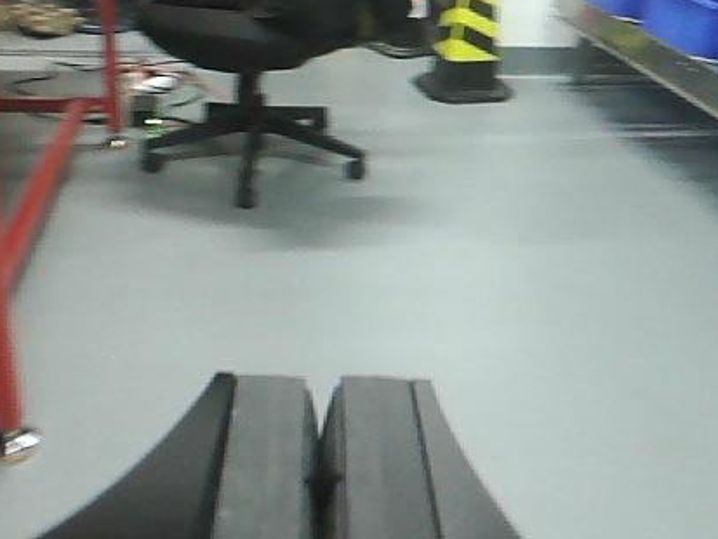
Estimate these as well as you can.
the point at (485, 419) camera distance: 60.8 inches
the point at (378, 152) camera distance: 103.1 inches
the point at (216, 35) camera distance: 81.6 inches
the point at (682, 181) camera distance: 100.1 inches
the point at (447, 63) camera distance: 118.6 inches
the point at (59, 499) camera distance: 51.1 inches
